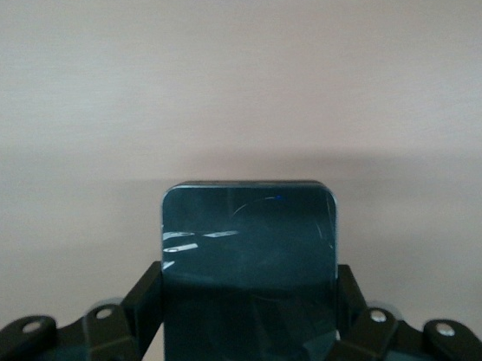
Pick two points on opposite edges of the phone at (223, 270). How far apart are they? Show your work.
Real size ≈ 7.4 cm
Endpoints: (163, 270), (336, 270)
Apparent size = 336 − 163 = 173 px
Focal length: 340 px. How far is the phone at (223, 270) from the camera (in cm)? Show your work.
Distance from the camera = focal length × real size ÷ apparent size = 340 × 7.4 ÷ 173 = 14.5 cm
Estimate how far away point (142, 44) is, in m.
0.198
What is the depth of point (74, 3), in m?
0.193
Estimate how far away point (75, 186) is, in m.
0.200
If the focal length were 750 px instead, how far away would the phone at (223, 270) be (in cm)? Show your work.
Distance from the camera = focal length × real size ÷ apparent size = 750 × 7.4 ÷ 173 = 32.1 cm
